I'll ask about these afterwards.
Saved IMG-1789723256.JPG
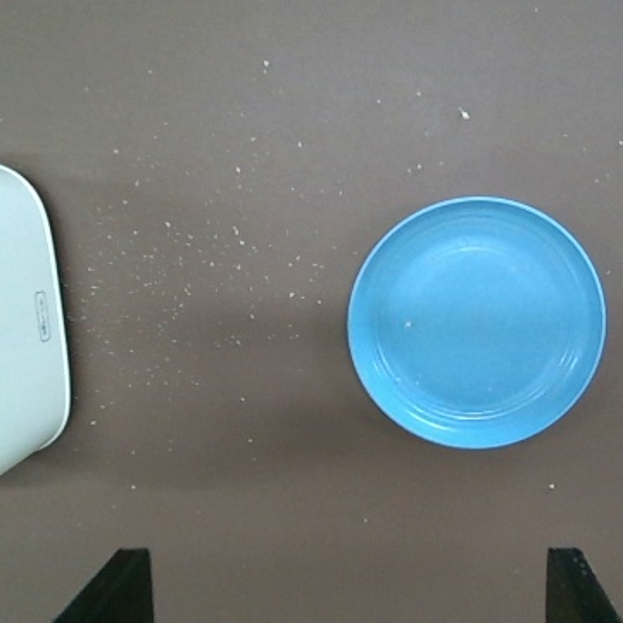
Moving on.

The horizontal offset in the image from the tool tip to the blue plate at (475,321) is 7 centimetres right.
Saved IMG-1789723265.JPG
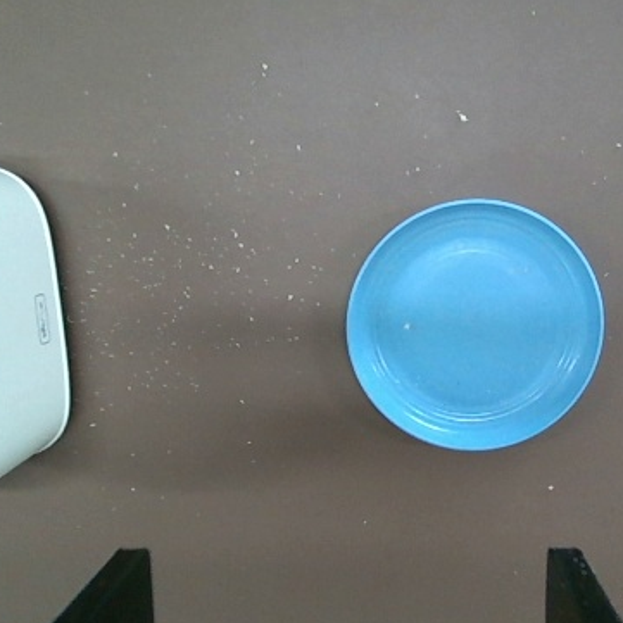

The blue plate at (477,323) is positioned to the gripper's right.
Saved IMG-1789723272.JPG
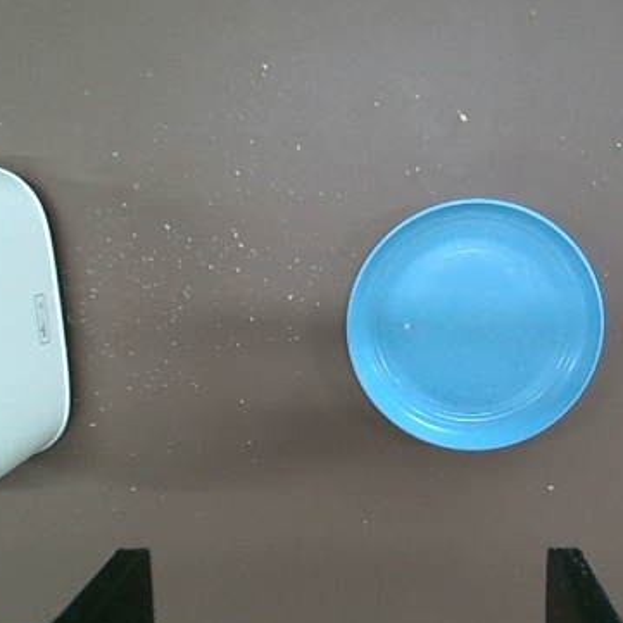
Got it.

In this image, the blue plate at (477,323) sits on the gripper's right.
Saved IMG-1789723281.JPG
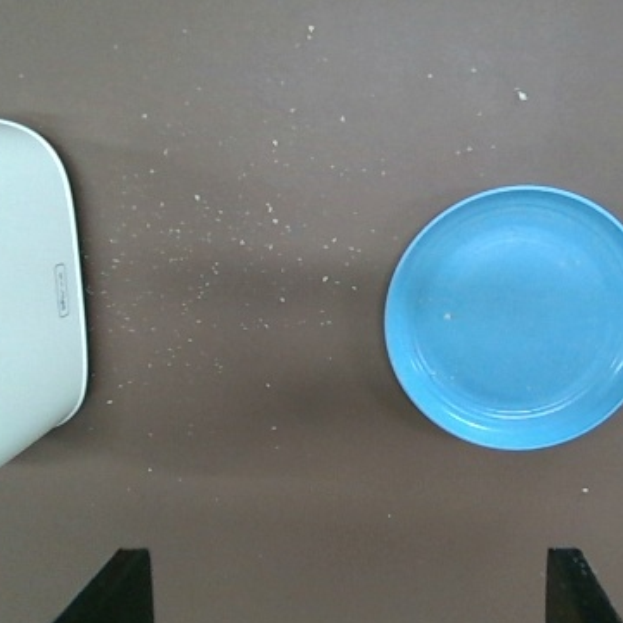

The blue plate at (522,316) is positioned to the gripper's right.
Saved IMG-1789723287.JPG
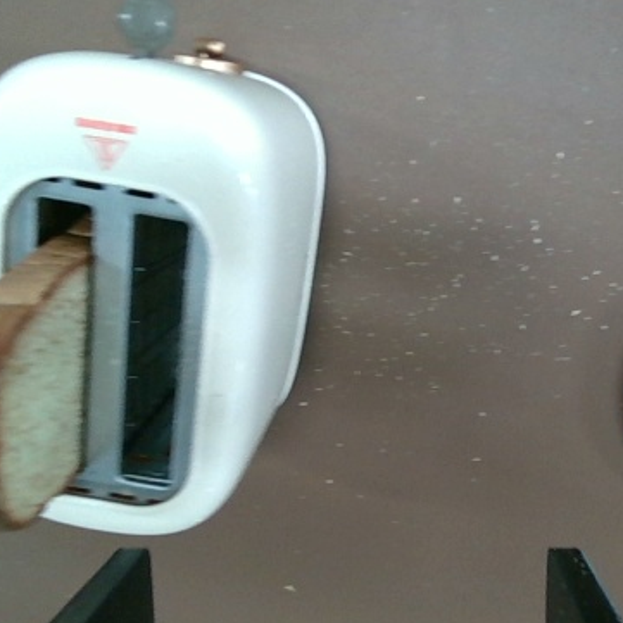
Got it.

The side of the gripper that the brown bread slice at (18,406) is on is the left.
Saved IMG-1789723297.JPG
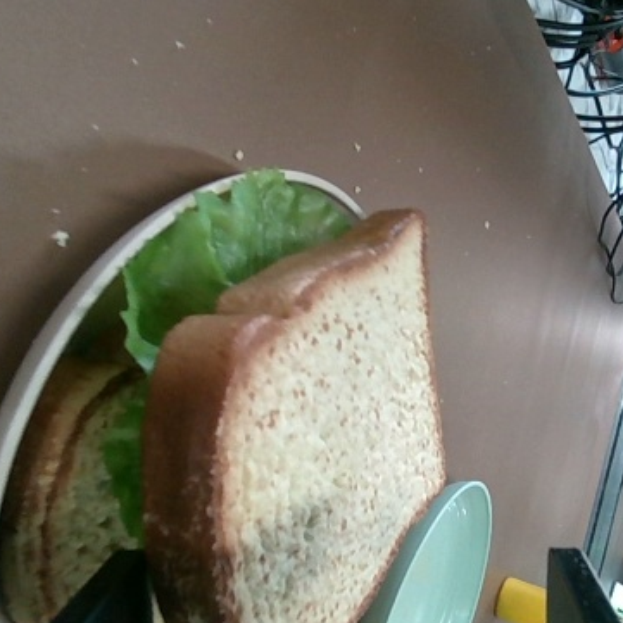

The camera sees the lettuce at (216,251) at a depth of 19 centimetres.
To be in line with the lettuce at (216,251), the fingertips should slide 4 centimetres left.
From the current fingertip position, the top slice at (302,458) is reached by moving 1 centimetre left, 3 centimetres up and 0 centimetres back.
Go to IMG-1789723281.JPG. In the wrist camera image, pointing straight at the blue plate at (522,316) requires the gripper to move up.
